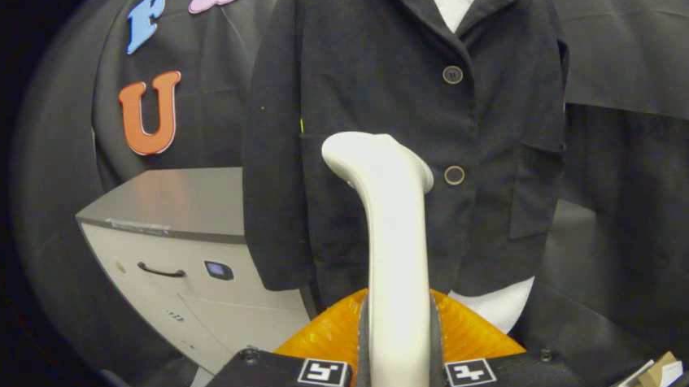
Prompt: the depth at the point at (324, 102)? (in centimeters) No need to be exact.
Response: That's 25cm.

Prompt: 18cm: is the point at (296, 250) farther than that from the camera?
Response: yes

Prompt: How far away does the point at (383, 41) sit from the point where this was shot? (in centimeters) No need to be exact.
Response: Around 24cm.

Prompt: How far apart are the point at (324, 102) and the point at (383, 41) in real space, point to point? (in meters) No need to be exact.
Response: Close to 0.10m.

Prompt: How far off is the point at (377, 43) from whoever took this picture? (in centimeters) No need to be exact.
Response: Close to 24cm.

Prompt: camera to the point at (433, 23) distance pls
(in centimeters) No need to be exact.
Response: The camera is 22cm from the point at (433, 23).

